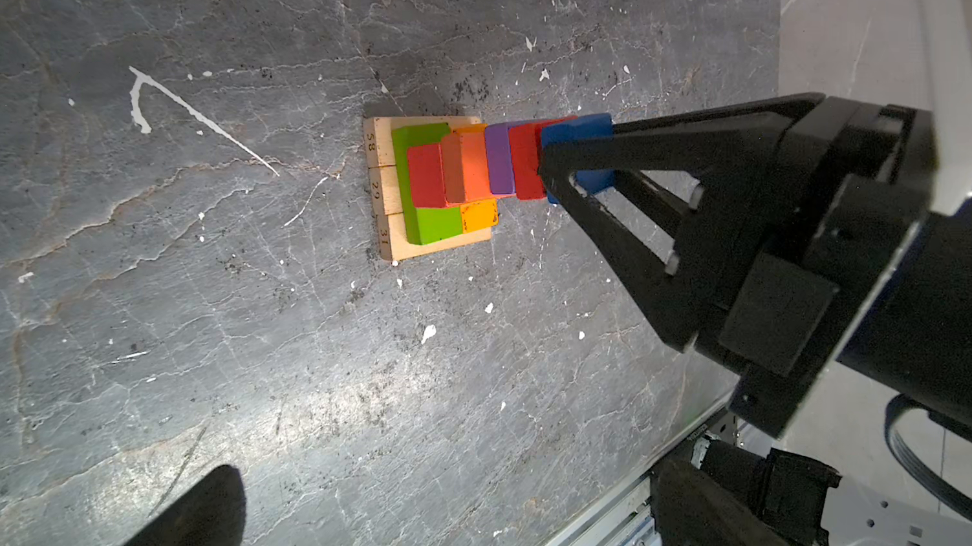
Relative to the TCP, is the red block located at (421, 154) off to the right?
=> no
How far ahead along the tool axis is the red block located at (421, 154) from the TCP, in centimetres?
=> 14.9 cm
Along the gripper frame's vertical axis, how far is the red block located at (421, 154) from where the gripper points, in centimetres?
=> up by 2.8 cm
